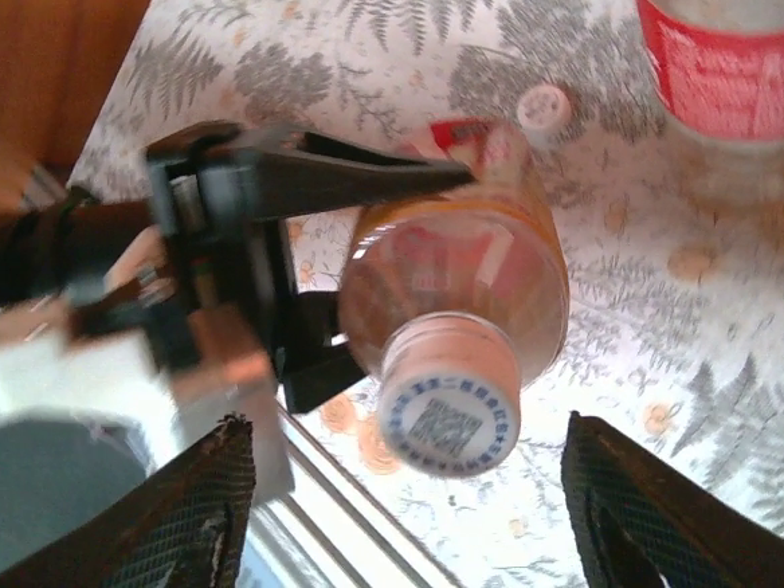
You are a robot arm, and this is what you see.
Input: If the loose cap near (544, 109) and the amber bottle near (510, 259) swapped places, would the loose cap near (544, 109) end up farther from the camera than it is now?
Output: no
Input: Which border of the image, right or left, is nearer to the loose cap near (544, 109)?
Output: right
Input: Suppose a leash fixed at the camera lets a toy go as far as the white cap near (447, 414) at most. Could the toy get to the loose cap near (544, 109)?
Output: no
